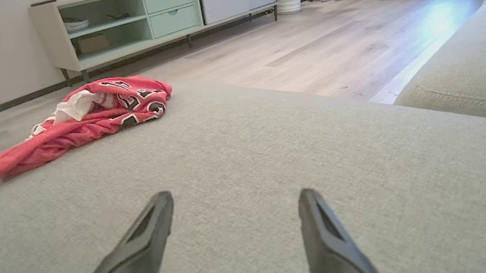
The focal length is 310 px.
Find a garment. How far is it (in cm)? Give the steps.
Pixel: (91, 116)
Edge pixels: (64, 99), (83, 145)
Span in pixels = √((83 − 64)² + (145 − 99)²) = 50 px
Real span ≈ 6.1 cm
Distance = focal length × real span ÷ span in pixels = 310 × 6.1 ÷ 50 = 37.8 cm
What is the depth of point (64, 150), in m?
0.387
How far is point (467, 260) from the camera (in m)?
0.168
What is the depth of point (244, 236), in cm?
21.3
